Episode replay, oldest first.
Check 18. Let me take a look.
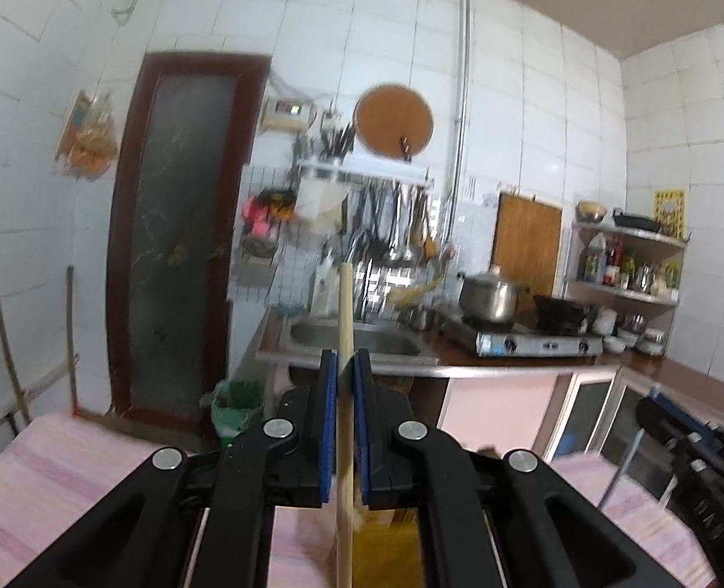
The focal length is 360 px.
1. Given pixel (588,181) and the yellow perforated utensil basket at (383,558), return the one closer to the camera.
The yellow perforated utensil basket at (383,558)
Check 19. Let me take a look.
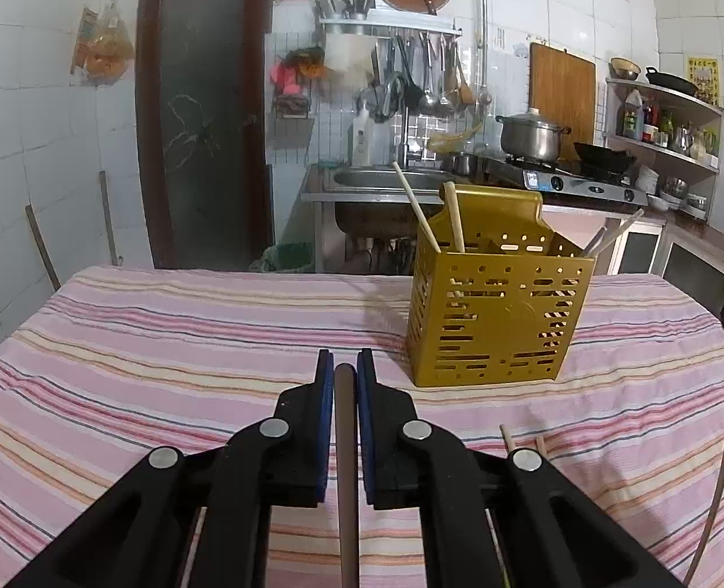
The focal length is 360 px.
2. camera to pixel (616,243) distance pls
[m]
1.15 m
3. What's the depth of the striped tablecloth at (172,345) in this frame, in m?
0.33 m
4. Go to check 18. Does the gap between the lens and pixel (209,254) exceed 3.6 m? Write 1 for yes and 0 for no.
0
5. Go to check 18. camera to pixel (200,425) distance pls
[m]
1.61 m
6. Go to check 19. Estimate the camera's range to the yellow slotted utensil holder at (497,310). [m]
0.28 m
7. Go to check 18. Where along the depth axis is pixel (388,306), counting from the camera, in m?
1.58 m
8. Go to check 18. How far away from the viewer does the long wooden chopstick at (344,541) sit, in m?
0.10 m
